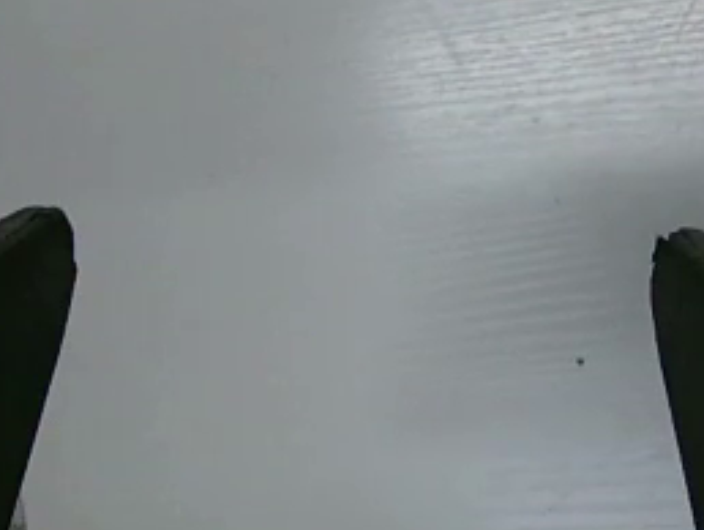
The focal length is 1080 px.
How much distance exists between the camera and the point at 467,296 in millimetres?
306

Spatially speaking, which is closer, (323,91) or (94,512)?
(323,91)

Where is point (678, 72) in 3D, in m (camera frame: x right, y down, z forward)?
(0.084, -0.050, 0.270)

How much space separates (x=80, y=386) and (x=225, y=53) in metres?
0.12

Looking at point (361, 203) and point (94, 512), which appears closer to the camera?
point (361, 203)

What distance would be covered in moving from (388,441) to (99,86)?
145mm

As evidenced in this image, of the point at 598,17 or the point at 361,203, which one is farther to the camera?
the point at 361,203

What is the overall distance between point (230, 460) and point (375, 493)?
50 mm

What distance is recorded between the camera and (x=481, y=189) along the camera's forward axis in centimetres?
29.8

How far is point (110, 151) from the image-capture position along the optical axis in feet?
1.15

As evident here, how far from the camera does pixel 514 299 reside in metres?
0.30

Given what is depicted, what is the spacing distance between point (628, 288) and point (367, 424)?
9.0 cm

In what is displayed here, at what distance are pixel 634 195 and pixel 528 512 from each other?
0.311 ft

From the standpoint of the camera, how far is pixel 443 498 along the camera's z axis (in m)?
0.32

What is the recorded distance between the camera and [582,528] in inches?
11.95

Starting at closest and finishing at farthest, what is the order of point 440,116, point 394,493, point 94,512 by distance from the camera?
point 440,116 < point 394,493 < point 94,512

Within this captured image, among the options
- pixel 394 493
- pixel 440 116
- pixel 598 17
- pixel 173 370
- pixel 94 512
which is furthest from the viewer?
pixel 94 512

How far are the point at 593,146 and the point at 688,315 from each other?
0.16m

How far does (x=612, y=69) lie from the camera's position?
0.28 meters

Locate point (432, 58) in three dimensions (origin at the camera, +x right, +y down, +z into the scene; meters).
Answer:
(0.023, -0.058, 0.298)

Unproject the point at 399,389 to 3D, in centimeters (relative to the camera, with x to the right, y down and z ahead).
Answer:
(1.4, 3.5, 32.0)

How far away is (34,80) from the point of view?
0.36 m

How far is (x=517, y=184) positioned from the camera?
294 millimetres
